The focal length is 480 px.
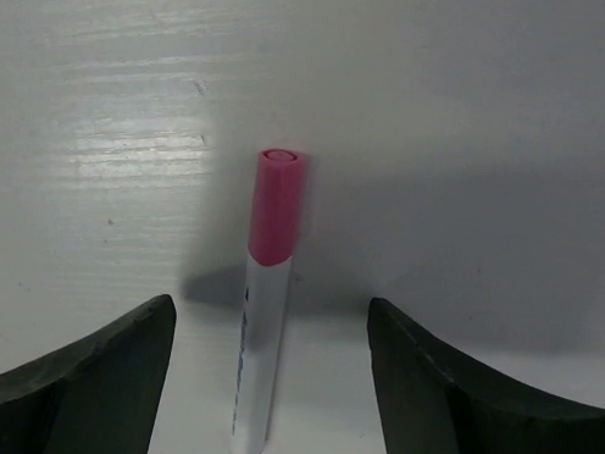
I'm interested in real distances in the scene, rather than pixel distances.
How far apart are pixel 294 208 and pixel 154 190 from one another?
0.041 metres

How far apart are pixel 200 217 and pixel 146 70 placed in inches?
1.66

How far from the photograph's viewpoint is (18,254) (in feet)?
0.503

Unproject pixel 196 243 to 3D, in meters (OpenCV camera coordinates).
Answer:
(-0.032, 0.005, 0.143)

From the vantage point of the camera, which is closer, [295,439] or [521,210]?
[521,210]

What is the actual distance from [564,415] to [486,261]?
78mm

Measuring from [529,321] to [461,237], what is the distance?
36 mm

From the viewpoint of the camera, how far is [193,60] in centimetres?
12.0

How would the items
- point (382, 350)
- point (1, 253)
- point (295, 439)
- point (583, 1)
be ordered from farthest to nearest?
point (295, 439), point (1, 253), point (382, 350), point (583, 1)

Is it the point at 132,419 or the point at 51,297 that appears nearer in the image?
the point at 132,419

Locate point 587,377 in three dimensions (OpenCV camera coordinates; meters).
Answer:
(0.089, 0.047, 0.150)

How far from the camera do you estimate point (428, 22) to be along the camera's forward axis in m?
0.111

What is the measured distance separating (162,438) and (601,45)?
7.53 inches

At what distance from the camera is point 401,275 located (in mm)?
141

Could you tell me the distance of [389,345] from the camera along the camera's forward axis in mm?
118

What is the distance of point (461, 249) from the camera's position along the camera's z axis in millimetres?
135

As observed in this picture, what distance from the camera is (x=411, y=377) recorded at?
0.097 meters

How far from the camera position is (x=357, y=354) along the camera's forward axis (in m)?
0.156

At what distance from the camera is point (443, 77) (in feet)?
0.380

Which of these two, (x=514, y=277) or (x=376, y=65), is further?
(x=514, y=277)

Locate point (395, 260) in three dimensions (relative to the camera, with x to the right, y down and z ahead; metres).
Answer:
(0.027, 0.010, 0.139)

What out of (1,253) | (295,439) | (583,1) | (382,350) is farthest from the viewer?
(295,439)

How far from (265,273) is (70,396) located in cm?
6.9
